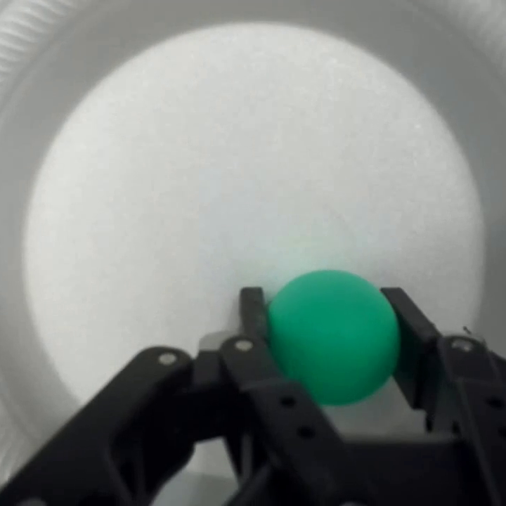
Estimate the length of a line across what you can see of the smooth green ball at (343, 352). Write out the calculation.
Actual span: about 3.8 cm
Edge pixels: (302, 275), (367, 396)
Span in pixels = sqrt((367 - 302)^2 + (396 - 275)^2) = 137 px
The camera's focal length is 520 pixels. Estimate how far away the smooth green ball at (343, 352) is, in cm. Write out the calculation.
Distance = focal length * actual span / span in pixels = 520 * 3.8 / 137 = 14.4 cm
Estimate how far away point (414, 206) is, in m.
0.172
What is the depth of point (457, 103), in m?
0.164
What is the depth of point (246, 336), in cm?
13.0
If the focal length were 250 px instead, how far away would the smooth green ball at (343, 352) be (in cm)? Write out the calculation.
Distance = focal length * actual span / span in pixels = 250 * 3.8 / 137 = 6.9 cm
